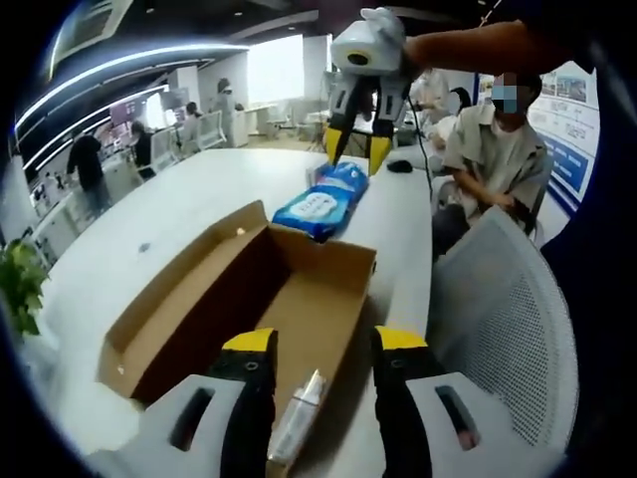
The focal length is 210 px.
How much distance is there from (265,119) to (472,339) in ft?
16.309

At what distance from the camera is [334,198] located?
1.493 ft

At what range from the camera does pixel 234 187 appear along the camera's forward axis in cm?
58.5

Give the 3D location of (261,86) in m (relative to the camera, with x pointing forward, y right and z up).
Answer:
(3.774, -1.507, 3.496)

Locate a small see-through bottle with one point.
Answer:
(299, 408)

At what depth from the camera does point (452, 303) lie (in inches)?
10.30

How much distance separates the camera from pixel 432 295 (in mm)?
315

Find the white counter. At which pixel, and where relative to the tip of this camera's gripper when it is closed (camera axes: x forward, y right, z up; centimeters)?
(179, 209), offset (37.5, -42.4, 13.1)

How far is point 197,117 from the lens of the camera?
2228mm

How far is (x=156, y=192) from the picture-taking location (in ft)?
2.016

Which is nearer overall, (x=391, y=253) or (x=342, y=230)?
(x=391, y=253)

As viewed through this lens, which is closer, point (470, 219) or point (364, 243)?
point (364, 243)

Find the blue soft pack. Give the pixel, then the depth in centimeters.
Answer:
[323, 202], 43.9 centimeters

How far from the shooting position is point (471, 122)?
2.033 feet

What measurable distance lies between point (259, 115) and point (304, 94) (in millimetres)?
1103

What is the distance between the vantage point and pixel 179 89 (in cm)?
222.4

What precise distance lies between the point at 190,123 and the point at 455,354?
3.442 m

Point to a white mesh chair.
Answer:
(508, 319)

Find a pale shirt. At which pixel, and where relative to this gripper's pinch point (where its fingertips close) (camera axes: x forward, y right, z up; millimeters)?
[493,149], offset (462, 669, 399)

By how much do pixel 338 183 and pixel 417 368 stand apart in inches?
18.42

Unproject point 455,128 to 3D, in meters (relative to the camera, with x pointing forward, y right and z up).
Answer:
(0.704, 0.566, 0.474)

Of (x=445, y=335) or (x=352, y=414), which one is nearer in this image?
(x=352, y=414)

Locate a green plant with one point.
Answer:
(20, 284)
